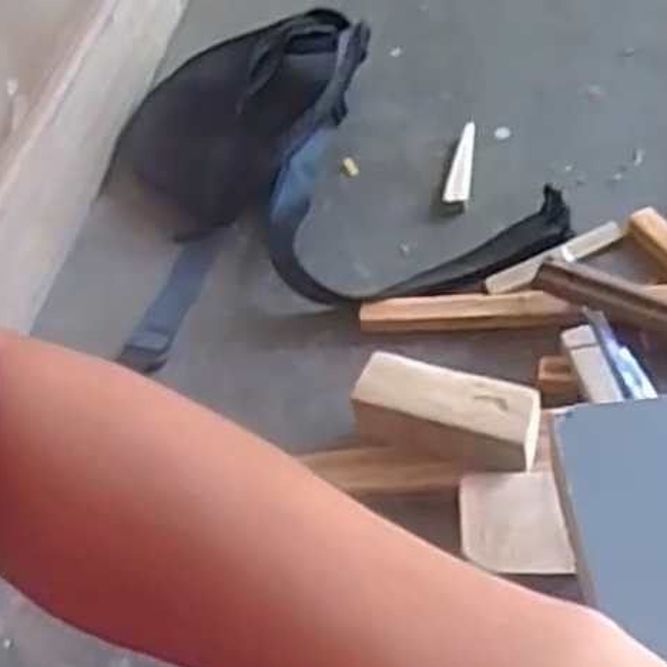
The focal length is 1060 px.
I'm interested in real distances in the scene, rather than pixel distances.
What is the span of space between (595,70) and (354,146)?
202 millimetres

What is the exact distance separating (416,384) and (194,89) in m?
0.347

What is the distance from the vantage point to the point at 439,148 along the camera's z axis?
0.805 meters

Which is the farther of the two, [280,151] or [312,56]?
[312,56]

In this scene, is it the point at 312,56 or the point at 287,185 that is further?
the point at 312,56

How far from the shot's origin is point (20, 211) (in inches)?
27.81

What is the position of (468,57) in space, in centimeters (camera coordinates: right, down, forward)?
(11.3, -23.3, 87.4)

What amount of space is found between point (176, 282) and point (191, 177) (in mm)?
91

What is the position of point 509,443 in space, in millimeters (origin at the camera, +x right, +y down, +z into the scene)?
(95, 58, 586)

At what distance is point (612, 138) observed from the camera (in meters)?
0.782

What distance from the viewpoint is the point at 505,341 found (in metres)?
0.687

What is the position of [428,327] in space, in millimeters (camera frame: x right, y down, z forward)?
(61, -6, 697)

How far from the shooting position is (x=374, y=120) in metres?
0.838

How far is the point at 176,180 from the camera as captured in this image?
31.27 inches

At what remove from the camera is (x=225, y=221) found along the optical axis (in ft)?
2.535

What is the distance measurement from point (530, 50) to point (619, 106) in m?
0.100

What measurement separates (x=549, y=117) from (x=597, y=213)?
113mm

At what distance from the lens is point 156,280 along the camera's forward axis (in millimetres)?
755

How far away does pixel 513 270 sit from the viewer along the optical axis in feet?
2.316

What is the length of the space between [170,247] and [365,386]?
21.8 centimetres
